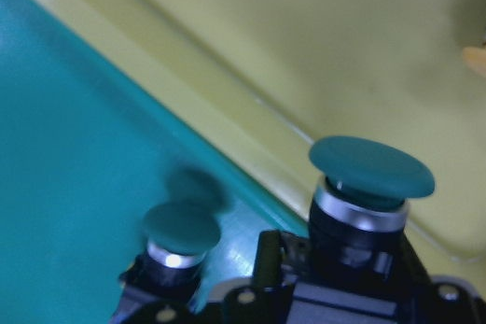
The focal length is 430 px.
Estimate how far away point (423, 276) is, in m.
0.122
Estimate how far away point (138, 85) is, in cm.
19.7
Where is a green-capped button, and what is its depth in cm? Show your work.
Pixel: (371, 174)
Edge pixels: (310, 154), (430, 194)
Size in pixels = sqrt((430 - 310)^2 + (194 - 154)^2) = 126 px
Real size: about 4.0 cm
Depth = focal length * real size / size in pixels = 430 * 4.0 / 126 = 13.7 cm
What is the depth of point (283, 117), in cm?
22.1
